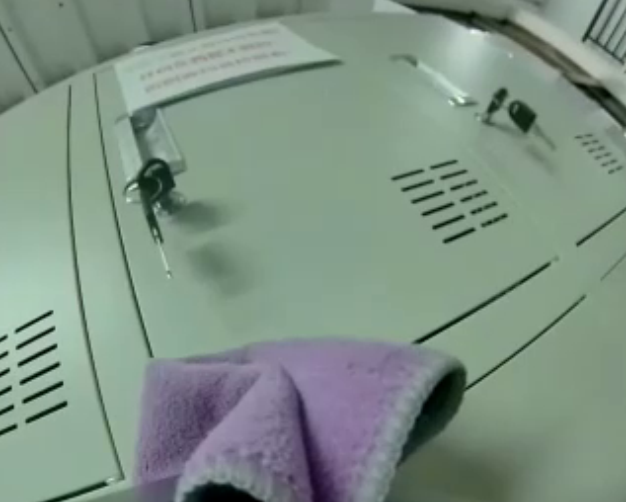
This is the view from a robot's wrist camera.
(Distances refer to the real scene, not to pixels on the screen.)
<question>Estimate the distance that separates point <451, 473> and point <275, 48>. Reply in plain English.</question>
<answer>Approximately 39.8 centimetres.</answer>
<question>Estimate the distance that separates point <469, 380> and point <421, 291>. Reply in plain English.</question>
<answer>Approximately 5.1 centimetres.</answer>
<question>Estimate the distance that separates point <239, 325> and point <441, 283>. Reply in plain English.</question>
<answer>Approximately 11.0 centimetres.</answer>
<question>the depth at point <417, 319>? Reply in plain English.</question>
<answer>Looks like 14.7 centimetres.</answer>
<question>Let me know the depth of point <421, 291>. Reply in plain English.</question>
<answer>Around 15.7 centimetres.</answer>
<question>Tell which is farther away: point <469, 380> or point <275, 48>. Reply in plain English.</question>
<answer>Point <275, 48> is further.</answer>
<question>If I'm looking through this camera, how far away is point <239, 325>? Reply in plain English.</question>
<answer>The depth is 13.5 centimetres.</answer>
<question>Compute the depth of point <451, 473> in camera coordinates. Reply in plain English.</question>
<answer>Somewhere near 10.5 centimetres.</answer>
